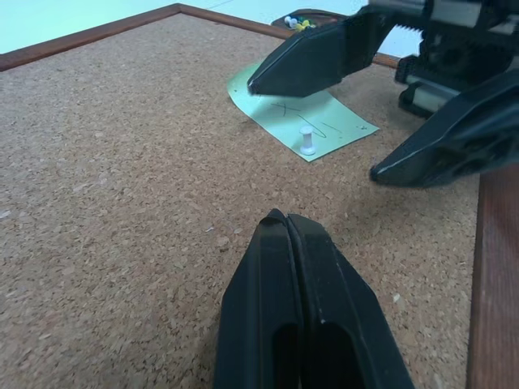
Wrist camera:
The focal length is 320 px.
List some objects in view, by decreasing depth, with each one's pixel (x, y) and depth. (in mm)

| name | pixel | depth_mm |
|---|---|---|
| green paper note | [336, 126] | 165 |
| white push pin | [307, 147] | 150 |
| cork board | [135, 189] | 124 |

